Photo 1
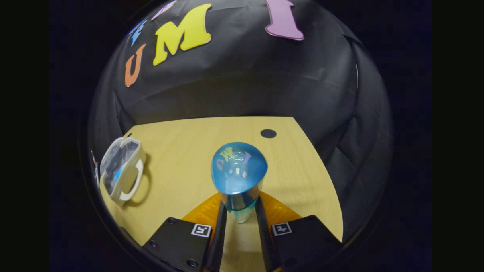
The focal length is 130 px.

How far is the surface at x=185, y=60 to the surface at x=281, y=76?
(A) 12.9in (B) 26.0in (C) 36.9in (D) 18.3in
D

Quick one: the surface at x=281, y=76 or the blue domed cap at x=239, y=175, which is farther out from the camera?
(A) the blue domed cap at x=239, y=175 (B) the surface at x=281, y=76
B

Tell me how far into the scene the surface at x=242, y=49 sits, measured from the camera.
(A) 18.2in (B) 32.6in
A

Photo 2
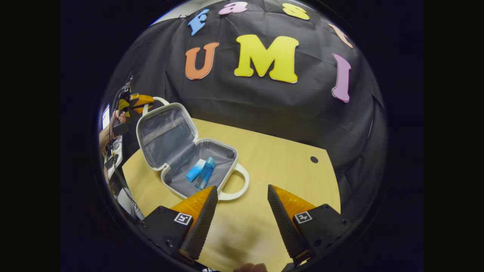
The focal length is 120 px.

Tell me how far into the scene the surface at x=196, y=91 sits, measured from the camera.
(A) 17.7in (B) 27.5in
B

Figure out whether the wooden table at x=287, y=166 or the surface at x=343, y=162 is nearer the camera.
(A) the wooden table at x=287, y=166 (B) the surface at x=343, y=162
A

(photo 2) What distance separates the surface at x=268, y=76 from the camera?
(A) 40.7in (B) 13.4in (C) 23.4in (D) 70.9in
C

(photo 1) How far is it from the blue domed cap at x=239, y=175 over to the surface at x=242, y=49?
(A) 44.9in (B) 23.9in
B

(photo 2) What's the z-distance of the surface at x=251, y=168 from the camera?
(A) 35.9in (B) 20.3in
B

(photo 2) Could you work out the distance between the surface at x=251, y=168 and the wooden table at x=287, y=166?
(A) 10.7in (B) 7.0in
B

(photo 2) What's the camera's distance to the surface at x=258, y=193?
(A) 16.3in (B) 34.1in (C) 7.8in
A

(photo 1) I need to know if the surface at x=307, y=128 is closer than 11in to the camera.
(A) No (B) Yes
A

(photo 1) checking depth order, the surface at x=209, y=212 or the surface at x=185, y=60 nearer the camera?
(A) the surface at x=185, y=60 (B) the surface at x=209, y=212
B

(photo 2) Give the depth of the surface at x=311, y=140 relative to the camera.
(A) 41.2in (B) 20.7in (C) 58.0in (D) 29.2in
D

